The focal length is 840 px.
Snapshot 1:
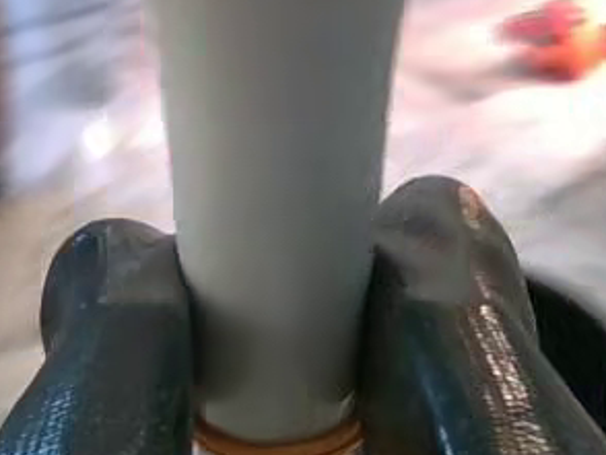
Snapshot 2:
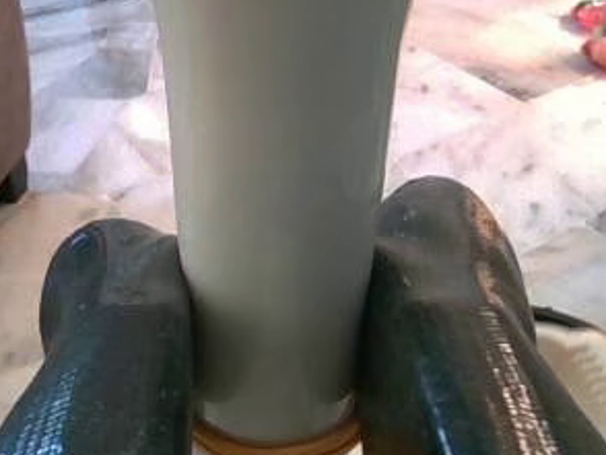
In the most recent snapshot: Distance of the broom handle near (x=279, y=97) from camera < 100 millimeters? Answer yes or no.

yes

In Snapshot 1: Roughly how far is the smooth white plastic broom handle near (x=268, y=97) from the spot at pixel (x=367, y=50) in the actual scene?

The 3D distance between the smooth white plastic broom handle near (x=268, y=97) and the spot at pixel (x=367, y=50) comes to 9 millimeters.

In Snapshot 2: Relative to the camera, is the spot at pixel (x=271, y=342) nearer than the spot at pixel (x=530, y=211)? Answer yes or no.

yes

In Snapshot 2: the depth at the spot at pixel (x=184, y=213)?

The distance between the camera and the spot at pixel (x=184, y=213) comes out to 84 millimeters.

